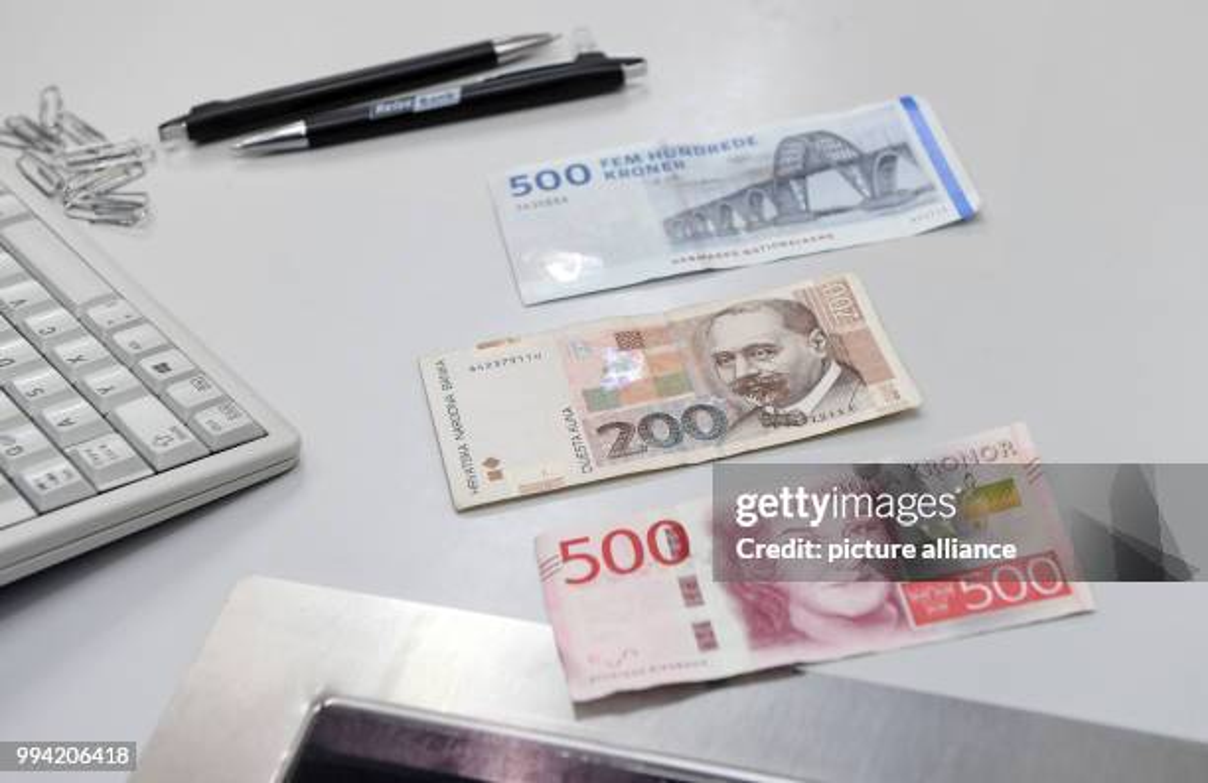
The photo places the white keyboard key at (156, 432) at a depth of 21.9 inches.
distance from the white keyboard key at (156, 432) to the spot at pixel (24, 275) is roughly 3.0 inches
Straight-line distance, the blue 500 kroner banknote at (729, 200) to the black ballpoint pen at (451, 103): 4.1 inches.
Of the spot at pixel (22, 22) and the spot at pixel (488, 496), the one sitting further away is the spot at pixel (22, 22).
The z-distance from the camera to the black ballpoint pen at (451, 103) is 26.6 inches.
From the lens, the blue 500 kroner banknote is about 25.7 inches away.
